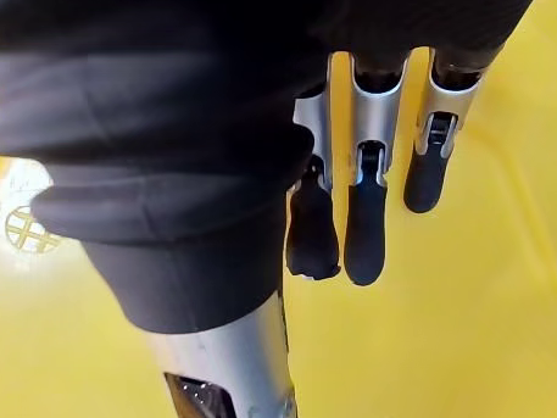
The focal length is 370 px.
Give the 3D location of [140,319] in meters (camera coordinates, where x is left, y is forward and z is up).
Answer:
(0.024, 0.066, -0.020)

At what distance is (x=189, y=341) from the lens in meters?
0.065

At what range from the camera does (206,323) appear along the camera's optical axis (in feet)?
0.209

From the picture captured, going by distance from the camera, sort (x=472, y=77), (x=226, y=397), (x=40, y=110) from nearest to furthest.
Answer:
(x=40, y=110) < (x=226, y=397) < (x=472, y=77)

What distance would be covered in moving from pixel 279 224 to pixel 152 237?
21 millimetres

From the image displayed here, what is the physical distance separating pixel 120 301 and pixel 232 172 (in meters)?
0.033

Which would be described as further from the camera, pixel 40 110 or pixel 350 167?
pixel 350 167

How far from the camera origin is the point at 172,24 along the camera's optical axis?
0.045 meters

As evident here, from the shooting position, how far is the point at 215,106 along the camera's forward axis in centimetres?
5.0

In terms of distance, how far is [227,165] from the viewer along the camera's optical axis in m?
0.054

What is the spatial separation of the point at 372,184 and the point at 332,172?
0.017 metres

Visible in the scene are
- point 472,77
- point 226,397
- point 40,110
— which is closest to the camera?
point 40,110

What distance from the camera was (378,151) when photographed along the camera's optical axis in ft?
0.421

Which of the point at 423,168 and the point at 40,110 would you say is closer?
the point at 40,110

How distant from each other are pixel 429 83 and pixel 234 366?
4.14 inches

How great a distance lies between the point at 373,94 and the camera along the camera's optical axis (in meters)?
0.117

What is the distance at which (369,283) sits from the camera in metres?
0.141

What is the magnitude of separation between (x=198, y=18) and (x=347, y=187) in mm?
101

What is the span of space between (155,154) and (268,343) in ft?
0.142

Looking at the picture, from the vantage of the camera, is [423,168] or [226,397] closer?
[226,397]

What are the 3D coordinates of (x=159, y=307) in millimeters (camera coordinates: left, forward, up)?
(20, 63, -17)

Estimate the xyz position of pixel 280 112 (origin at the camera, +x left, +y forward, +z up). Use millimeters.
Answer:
(0, 57, 14)

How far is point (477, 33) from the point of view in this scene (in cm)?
7.8
